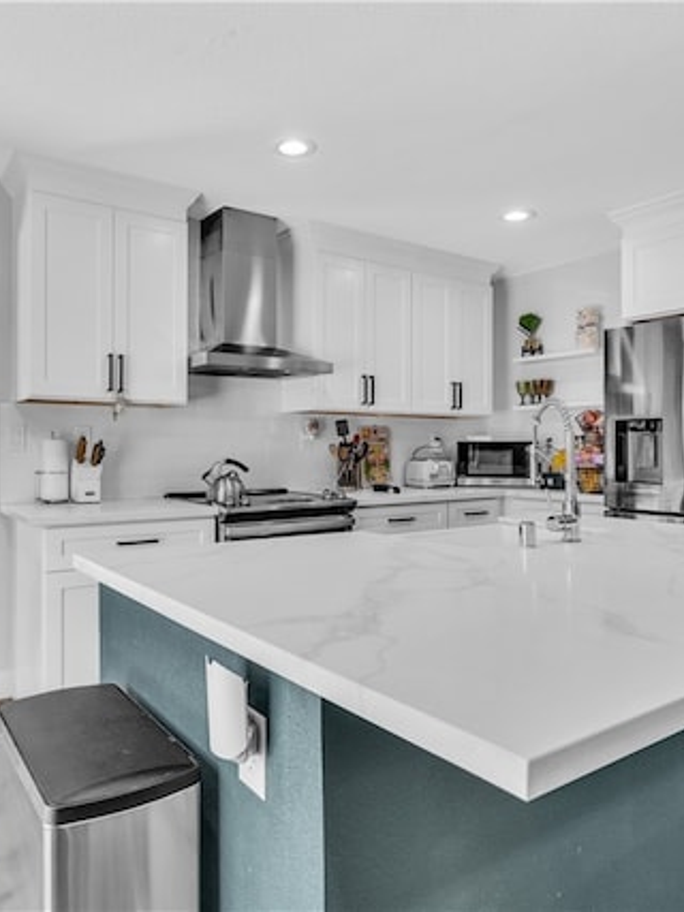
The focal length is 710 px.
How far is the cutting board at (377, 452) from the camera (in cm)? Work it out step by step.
Opposite edges: (374, 425), (375, 485)
Actual span ≈ 39.4 cm
Apparent span = √((375 - 374)² + (485 - 425)²) = 60 px
Distance from the camera = focal length × actual span / apparent span = 710 × 39.4 / 60 = 466.2 cm
